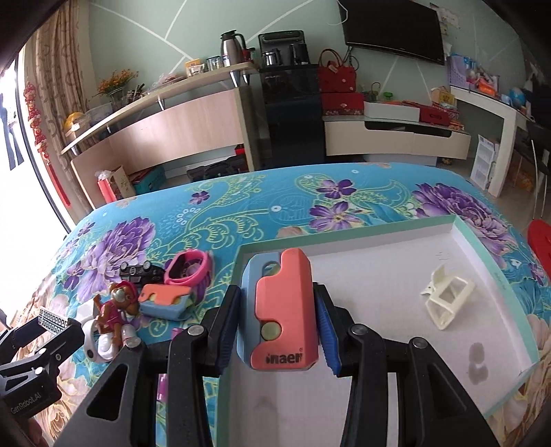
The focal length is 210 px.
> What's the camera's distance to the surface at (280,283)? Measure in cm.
10.8 cm
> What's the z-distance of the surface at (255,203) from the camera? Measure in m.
0.335 m
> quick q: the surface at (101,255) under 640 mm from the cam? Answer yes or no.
yes
